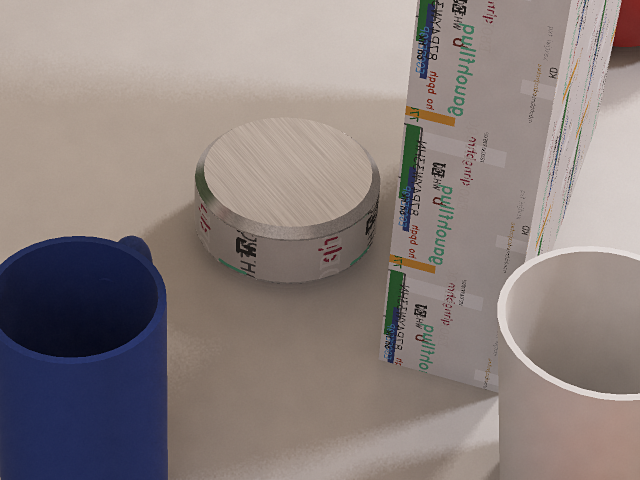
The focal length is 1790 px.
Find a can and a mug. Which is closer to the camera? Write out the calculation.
Can: pixel (286, 200), depth ~ 80.3 cm
Mug: pixel (89, 394), depth ~ 63.1 cm
Comparison: 63.1 < 80.3
Answer: mug
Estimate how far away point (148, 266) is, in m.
0.658
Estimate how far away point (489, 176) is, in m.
0.695
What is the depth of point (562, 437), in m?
0.667
